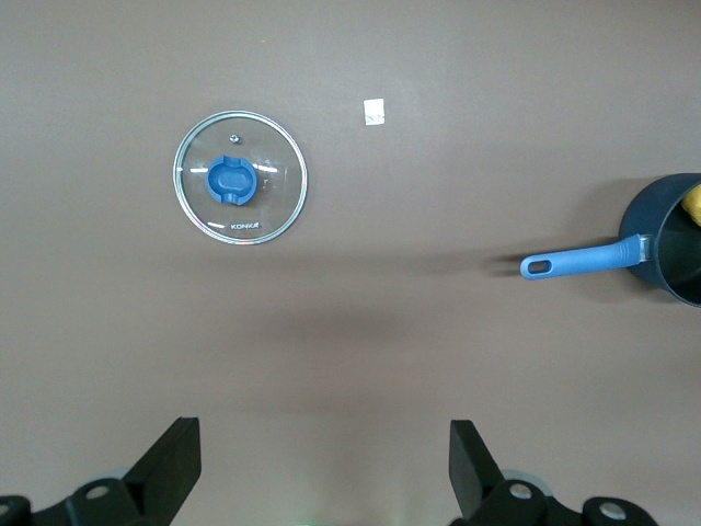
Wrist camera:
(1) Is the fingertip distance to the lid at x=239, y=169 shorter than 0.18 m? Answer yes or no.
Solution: No
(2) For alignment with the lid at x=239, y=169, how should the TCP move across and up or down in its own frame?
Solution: Left: 0.129 m / up: 0.150 m
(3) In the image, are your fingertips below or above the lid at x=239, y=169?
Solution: Below
